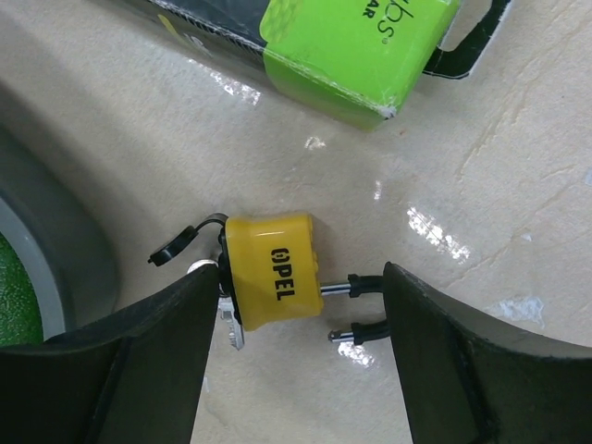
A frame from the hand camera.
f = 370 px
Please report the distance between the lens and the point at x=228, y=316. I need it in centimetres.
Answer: around 18.2 centimetres
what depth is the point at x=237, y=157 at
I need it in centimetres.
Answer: around 16.9 centimetres
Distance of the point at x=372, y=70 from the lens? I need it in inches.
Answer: around 4.3 inches
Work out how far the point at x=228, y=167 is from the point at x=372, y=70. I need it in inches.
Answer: around 3.3 inches
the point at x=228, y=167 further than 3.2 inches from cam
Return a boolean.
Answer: true
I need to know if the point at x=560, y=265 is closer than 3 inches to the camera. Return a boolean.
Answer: false
